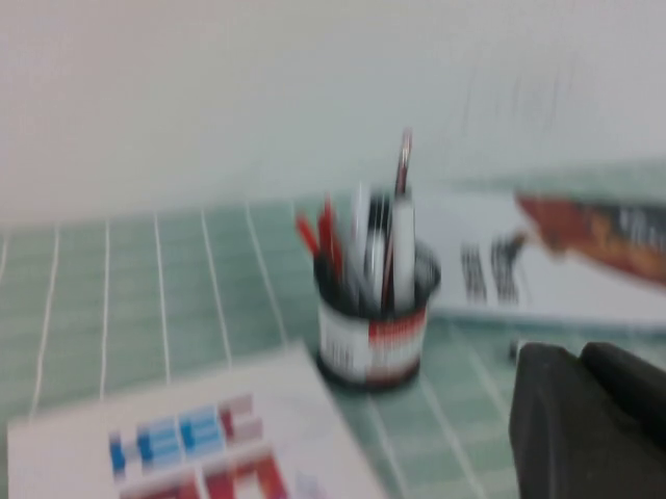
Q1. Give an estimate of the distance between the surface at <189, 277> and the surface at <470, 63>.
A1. 36.6 cm

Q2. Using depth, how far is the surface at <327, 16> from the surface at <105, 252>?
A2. 31.3 cm

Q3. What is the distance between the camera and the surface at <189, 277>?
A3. 59.1 cm

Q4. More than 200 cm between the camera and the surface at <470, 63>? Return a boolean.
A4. false

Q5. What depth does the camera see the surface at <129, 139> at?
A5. 63.1 cm

